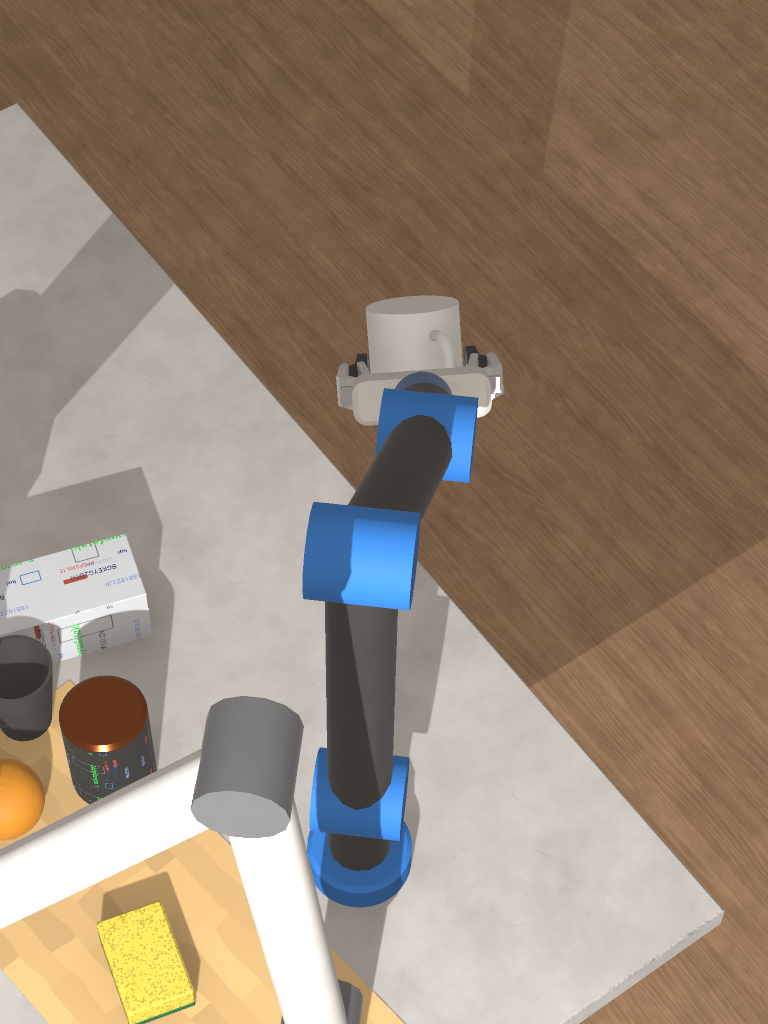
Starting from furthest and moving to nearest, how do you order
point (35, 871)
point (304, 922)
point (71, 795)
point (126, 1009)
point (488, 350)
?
point (488, 350)
point (71, 795)
point (126, 1009)
point (304, 922)
point (35, 871)

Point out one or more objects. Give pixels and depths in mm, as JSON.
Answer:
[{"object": "mug", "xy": [414, 334], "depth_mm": 1913}, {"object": "cup", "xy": [22, 681], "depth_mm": 1905}]

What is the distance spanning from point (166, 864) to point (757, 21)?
7.139ft

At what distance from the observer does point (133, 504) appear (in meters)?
2.05

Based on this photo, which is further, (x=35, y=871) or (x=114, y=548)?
(x=114, y=548)

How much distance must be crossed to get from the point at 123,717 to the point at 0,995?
0.25m

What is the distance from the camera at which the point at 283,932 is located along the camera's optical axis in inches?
54.37

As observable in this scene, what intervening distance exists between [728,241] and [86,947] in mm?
1817

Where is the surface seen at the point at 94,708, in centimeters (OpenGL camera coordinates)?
(-24.1, -16.4, -179.2)

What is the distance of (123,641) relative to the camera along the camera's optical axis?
1.96 m

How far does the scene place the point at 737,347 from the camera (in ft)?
10.24

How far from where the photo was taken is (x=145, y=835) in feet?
4.14

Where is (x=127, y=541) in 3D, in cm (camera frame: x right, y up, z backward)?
(-23.2, -2.7, -194.2)

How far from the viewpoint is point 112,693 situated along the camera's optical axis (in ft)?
5.91

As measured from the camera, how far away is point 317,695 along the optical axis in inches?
76.01

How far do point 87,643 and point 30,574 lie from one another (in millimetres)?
82

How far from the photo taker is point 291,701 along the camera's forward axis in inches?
75.85

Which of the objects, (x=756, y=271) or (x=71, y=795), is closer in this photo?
(x=71, y=795)
